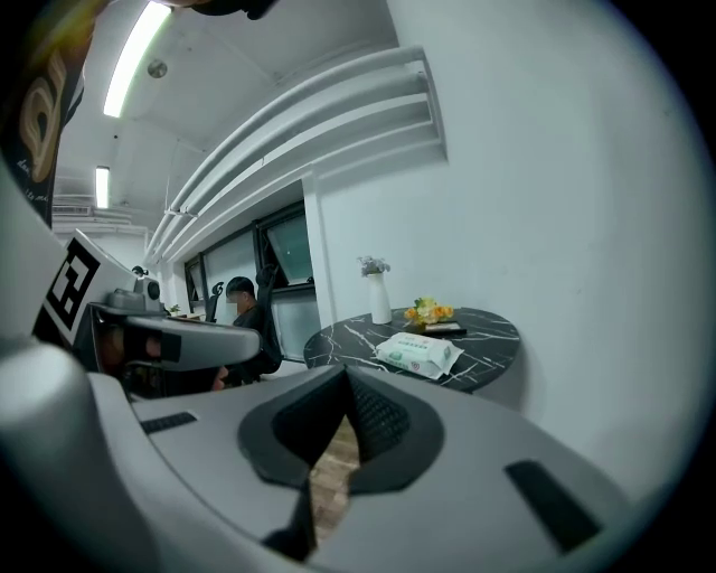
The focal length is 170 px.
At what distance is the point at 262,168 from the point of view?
1203 mm

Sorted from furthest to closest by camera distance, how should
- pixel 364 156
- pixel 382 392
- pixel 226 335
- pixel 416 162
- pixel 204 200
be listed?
pixel 204 200, pixel 364 156, pixel 416 162, pixel 226 335, pixel 382 392

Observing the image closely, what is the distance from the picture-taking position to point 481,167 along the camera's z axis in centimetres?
49.1

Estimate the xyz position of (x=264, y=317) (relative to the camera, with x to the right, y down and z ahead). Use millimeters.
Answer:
(-612, 227, 1098)

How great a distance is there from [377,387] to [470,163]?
37.30 inches

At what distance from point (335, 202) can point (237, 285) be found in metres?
0.93

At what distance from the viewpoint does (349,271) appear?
1.16 metres

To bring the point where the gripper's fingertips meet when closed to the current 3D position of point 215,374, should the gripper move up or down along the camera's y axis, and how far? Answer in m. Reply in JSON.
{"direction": "down", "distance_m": 0.030}

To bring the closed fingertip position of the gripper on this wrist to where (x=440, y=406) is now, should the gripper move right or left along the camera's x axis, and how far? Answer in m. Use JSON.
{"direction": "right", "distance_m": 0.044}

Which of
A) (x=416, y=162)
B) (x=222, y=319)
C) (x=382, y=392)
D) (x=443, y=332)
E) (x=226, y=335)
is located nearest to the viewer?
(x=382, y=392)

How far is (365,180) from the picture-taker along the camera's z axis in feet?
3.50

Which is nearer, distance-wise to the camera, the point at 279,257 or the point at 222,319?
the point at 279,257

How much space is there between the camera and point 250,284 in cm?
116.5

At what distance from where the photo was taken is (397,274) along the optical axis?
104.7cm

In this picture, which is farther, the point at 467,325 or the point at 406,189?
the point at 406,189

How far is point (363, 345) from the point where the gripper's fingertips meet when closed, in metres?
0.48

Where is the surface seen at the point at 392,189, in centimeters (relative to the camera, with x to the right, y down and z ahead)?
(26.7, -63.1, 101.1)

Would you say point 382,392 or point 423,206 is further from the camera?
point 423,206

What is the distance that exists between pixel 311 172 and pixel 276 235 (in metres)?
0.94

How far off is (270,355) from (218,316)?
1735 millimetres

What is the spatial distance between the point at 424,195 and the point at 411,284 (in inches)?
22.77

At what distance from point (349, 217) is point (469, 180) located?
0.76 metres

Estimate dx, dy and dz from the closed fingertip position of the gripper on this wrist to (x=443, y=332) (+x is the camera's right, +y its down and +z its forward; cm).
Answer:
(32.0, 11.1, 41.5)

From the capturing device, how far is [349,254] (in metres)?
1.15

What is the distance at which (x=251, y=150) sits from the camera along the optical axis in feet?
3.14

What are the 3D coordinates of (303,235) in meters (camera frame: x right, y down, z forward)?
(-0.515, -0.531, 1.733)

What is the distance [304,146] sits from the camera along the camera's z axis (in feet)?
3.53
